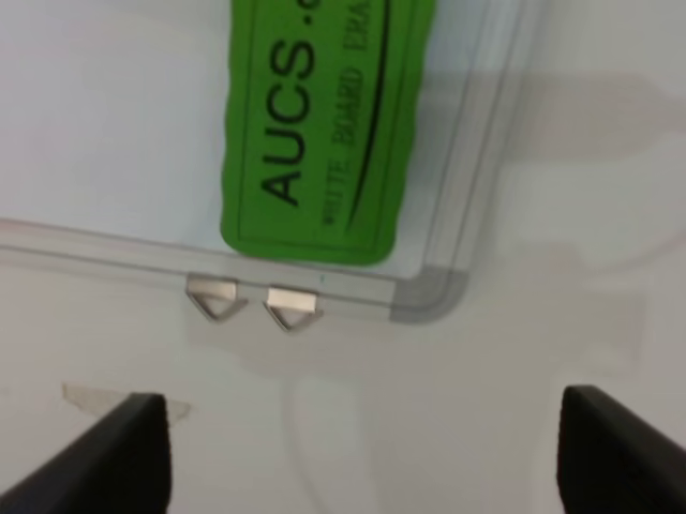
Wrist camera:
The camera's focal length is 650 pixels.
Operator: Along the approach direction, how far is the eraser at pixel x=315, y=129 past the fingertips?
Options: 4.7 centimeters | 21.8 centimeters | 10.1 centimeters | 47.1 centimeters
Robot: 10.1 centimeters
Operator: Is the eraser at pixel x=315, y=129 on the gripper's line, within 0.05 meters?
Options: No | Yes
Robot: Yes
